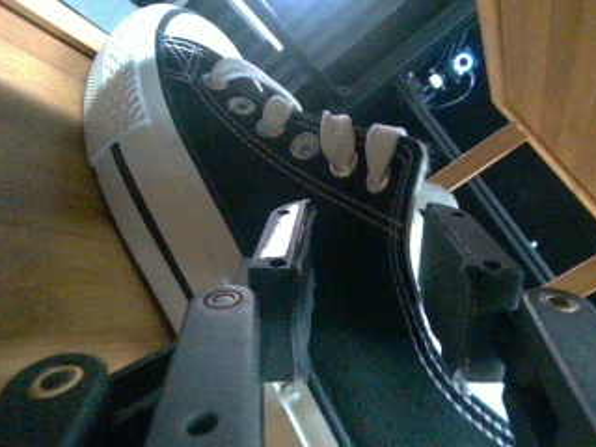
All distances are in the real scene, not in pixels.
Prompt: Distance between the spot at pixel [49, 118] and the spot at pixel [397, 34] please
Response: ~1.35 m

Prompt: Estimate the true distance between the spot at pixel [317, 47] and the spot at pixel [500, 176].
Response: I'd say 0.70 m.

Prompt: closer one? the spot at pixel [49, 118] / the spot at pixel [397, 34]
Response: The spot at pixel [49, 118] is closer to the camera.

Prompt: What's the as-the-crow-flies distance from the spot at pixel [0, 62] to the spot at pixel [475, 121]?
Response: Roughly 1.35 m in a straight line.

